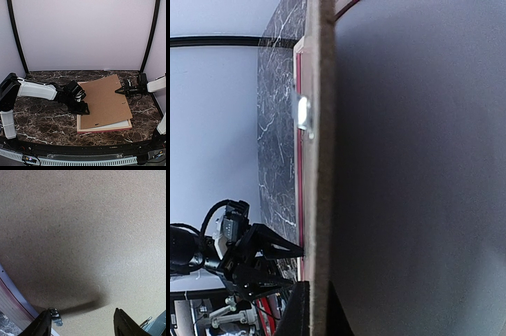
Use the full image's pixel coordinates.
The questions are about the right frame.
Operator: What is the distance between the camera and the spot at pixel column 236, row 93 in inches? Roughly is fine. Leave out the unit.
Robot: 31
Operator: Find the distance between the spot at pixel column 348, row 118 and the camera. I need it in inches. Roughly is fine. Leave out the unit.
Robot: 9
Operator: which one closer to camera, the spot at pixel column 186, row 183 or the spot at pixel column 283, row 75?
Robot: spot at pixel column 283, row 75
Operator: What distance is the spot at pixel column 477, row 269 from the camera at in inches? Roughly is fine. Leave out the unit.
Robot: 5
Operator: What distance separates the spot at pixel column 444, row 72 from the spot at pixel column 348, row 118 in inches? Roughly is fine. Leave out the unit.
Robot: 5
Operator: So is the spot at pixel column 427, row 18 further from the camera than 8 inches, would you say? True or false?
Robot: false
Operator: Camera distance of the spot at pixel column 444, row 72 in inches? Roughly is fine. Leave out the unit.
Robot: 5
Operator: Compute the norm of the vector from the spot at pixel column 427, row 18 to the spot at pixel column 283, row 75. I need it in inches. Roughly is fine. Leave out the unit.
Robot: 15
